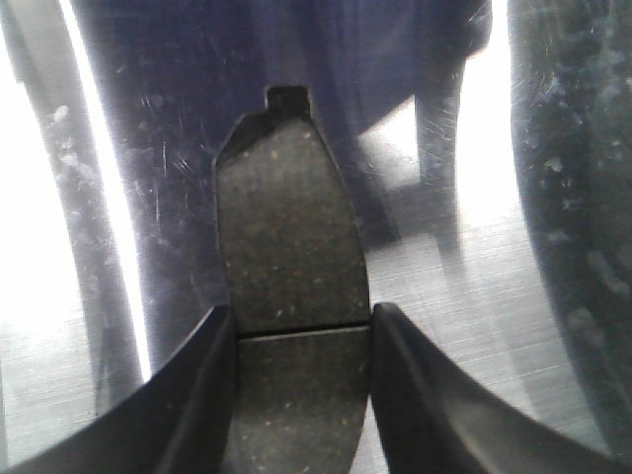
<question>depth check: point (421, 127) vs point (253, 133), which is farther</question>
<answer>point (421, 127)</answer>
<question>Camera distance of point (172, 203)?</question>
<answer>roughly 28.2 cm</answer>
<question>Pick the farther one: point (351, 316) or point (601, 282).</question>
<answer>point (601, 282)</answer>
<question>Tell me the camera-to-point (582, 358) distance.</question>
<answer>roughly 28.2 cm</answer>
